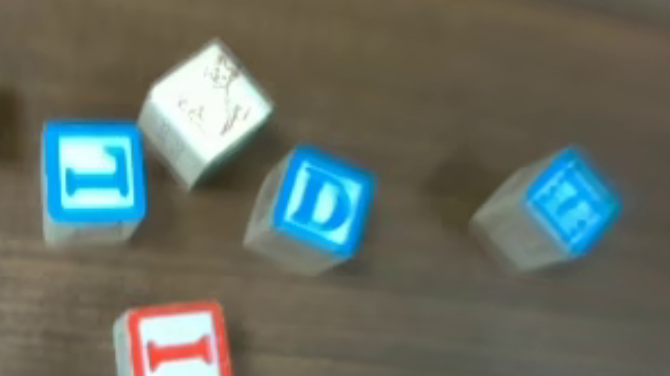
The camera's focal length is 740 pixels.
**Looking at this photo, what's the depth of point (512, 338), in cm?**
29.6 cm

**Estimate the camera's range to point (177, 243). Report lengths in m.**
0.253 m

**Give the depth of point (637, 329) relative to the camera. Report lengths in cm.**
32.0 cm

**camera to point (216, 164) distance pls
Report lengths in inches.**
10.1 in

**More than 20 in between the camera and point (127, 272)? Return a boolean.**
false

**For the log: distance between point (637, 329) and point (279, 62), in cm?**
18.0 cm

